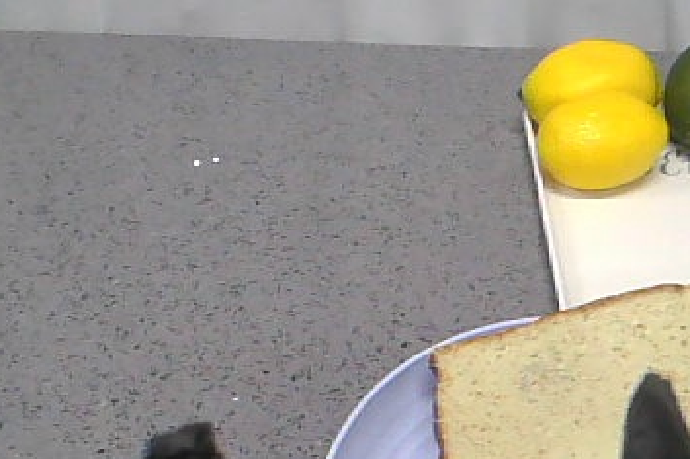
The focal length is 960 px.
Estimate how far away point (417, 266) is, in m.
0.524
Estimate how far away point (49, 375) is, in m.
0.446
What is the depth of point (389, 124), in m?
0.644
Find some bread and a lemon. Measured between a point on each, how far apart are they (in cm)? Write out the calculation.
Bread: pixel (532, 397), depth ≈ 36.4 cm
Lemon: pixel (603, 139), depth ≈ 55.3 cm
Offset in the image plane ≈ 13.9 cm
Depth offset = 55.3 - 36.4 = 18.9 cm
Total distance = √(offset in the image plane² + depth offset²) = √(13.9² + 18.9²) = 23.5 cm
